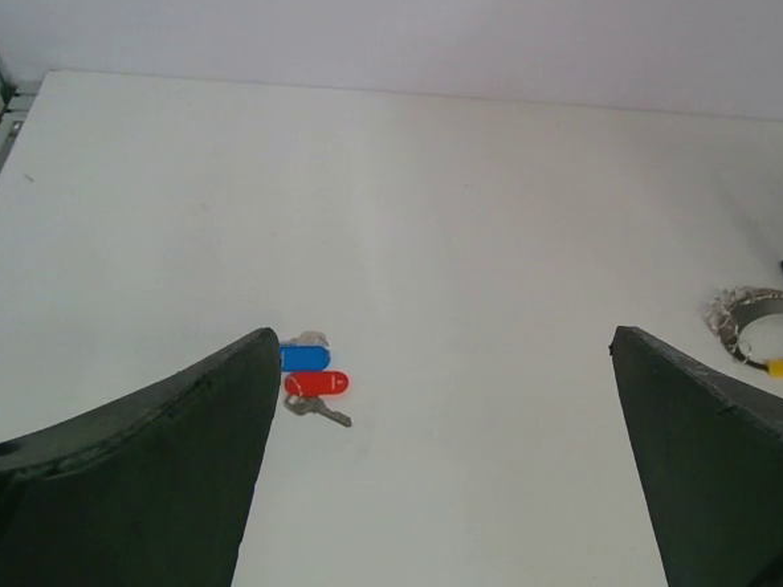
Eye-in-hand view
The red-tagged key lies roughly 12.3 inches from the fingertips.
